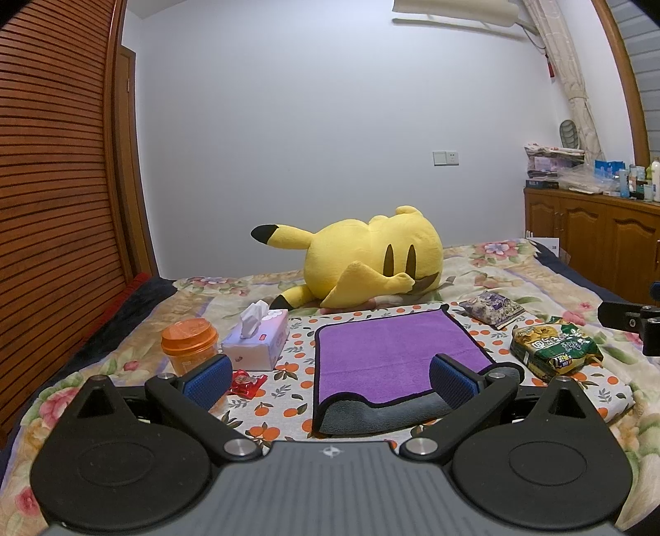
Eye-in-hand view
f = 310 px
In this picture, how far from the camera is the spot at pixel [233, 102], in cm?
~160.6 centimeters

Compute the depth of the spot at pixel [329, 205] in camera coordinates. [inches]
~72.1 inches

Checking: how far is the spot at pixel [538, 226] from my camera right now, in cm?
~170.1 centimeters

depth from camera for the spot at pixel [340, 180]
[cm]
~179.0 centimeters

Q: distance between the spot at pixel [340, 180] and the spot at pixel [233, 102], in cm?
~86.9 centimeters

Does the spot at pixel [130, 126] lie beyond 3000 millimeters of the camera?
no

